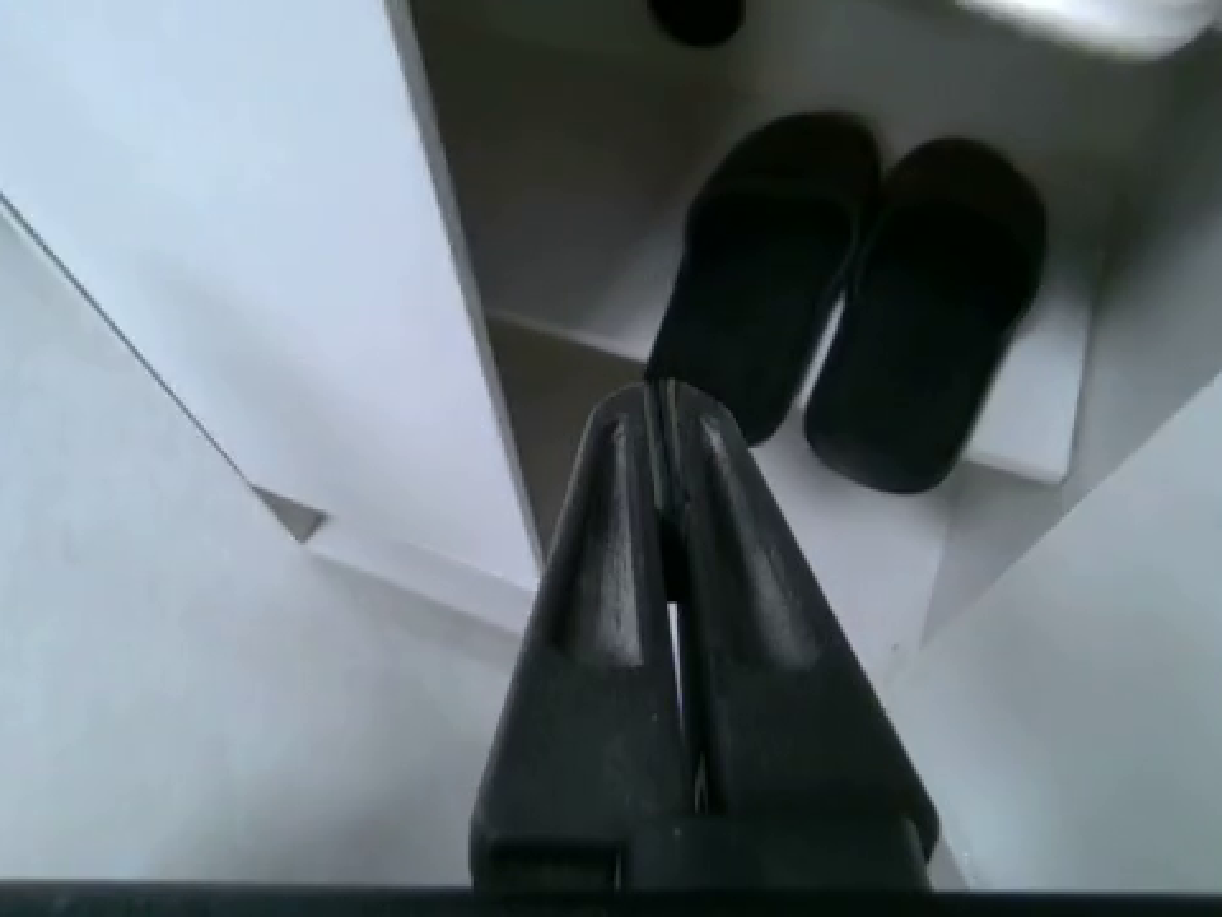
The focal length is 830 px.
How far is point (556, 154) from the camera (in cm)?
52.9
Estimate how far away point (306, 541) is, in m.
0.803
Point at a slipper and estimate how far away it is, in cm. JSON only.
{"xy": [950, 263], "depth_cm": 40.2}
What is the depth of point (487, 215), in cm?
51.6
